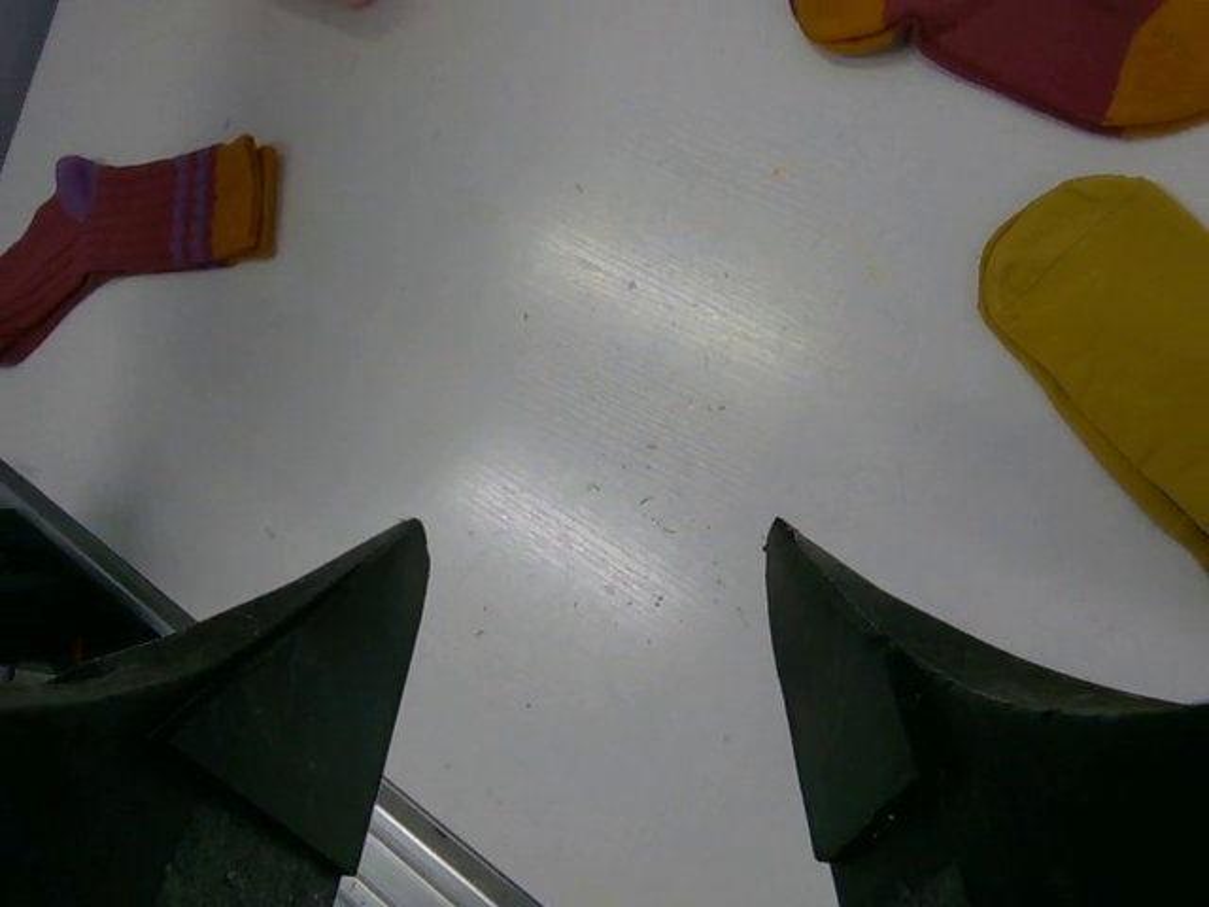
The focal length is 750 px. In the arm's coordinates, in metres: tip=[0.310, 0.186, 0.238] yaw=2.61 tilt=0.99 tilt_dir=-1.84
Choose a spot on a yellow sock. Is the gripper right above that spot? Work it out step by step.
Yellow sock: at (1092, 293)
Where the gripper would land: (787, 515)
Error right in the image ≈ 0.131 m
Error up in the image ≈ 0.095 m
Image right, in the arm's axes = (cos(yaw), sin(yaw)) = (cos(2.61), sin(2.61)) = (-0.862, 0.507)
Image up, in the arm's axes = (-sin(yaw), cos(yaw)) = (-0.507, -0.862)
Move = error right × image right + error up × image up = 0.131 × (-0.862, 0.507) + 0.095 × (-0.507, -0.862) = (-0.161, -0.015) m
New position = tip + move = (0.310, 0.186) + (-0.161, -0.015) = (0.149, 0.171) m
Distance to move = √((-0.161)² + (-0.015)²) = 0.162 m
Lined up (within 0.02 m)? 0.162 ≥ 0.02, so no
